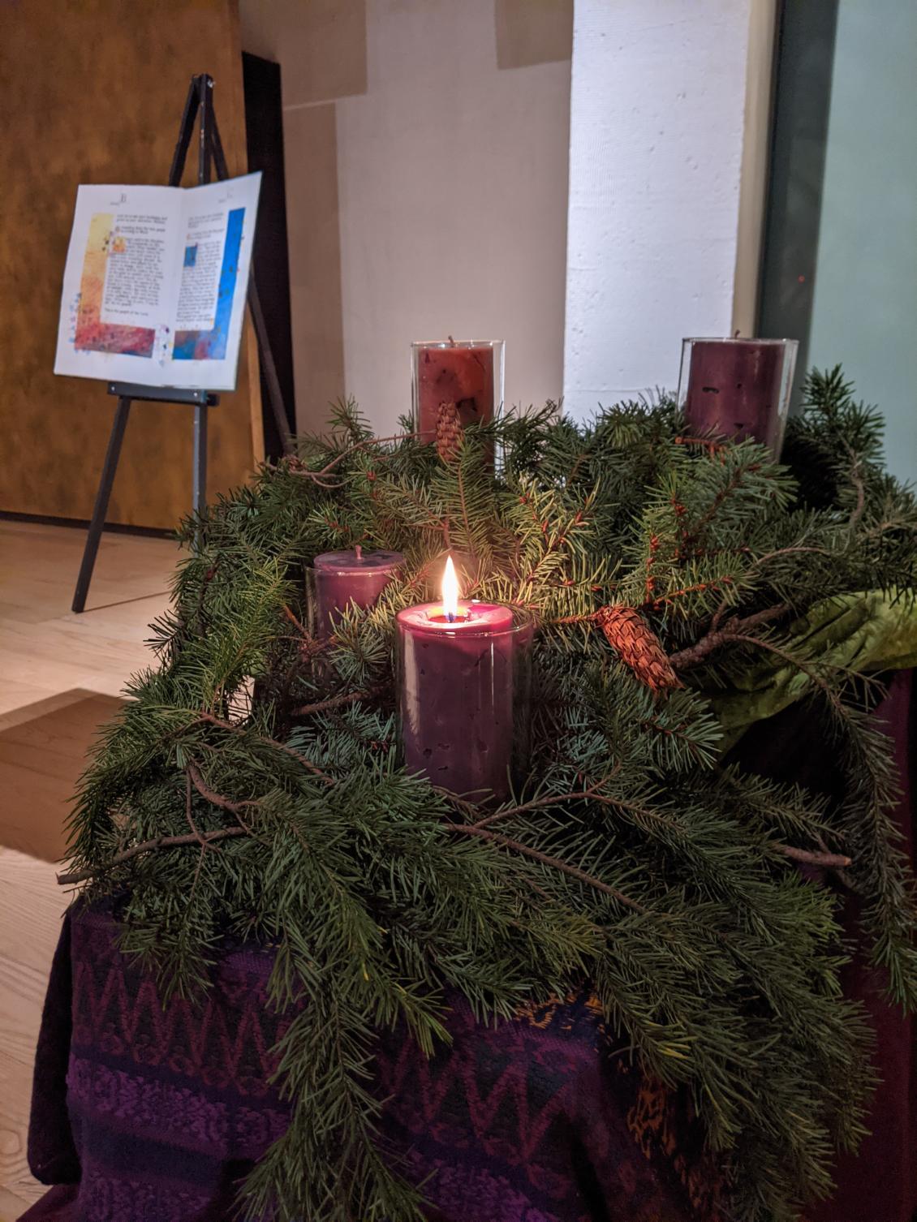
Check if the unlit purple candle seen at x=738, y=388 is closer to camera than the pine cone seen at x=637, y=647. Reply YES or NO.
NO.
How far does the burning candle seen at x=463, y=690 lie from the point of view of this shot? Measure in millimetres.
Estimated at 855 mm.
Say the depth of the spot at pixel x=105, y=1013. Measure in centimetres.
Roughly 86.5 cm from the viewpoint.
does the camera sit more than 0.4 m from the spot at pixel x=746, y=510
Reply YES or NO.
YES.
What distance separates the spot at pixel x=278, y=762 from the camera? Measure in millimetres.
It's 865 mm away.
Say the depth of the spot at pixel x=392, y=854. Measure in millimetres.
Approximately 833 mm.
